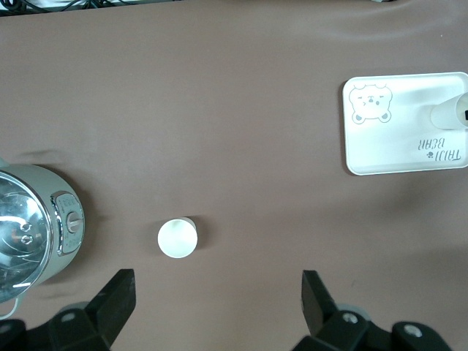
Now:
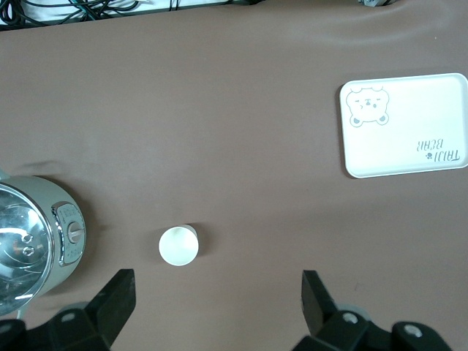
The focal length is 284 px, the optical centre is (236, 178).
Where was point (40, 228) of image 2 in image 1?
[39, 217]
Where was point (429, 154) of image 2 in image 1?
[430, 153]
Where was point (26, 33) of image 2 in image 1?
[27, 19]
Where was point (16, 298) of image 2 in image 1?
[14, 286]
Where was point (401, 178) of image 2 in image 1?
[401, 176]
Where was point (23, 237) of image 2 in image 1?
[22, 225]
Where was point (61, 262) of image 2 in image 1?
[59, 252]
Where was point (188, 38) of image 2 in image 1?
[191, 29]
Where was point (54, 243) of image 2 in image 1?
[53, 232]
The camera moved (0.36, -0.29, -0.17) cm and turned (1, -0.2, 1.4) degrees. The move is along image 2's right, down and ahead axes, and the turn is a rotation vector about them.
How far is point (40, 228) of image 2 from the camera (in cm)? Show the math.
Match in image 1: (39, 217)
Lens distortion: small
Without the rotation = (39, 217) rotated by (-1, 0.2, -1.4) degrees = (41, 227)
Parallax in x = 41 - 40 = 1 px, too small to triangulate
Depth by eye ≈ 53.5 cm
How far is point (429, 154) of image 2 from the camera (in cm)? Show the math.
Match in image 1: (430, 153)
Lens distortion: small
Without the rotation = (430, 153) rotated by (-1, 0.2, -1.4) degrees = (431, 153)
Parallax in x = 431 - 429 = 2 px, too small to triangulate
Depth by eye ≈ 65.9 cm
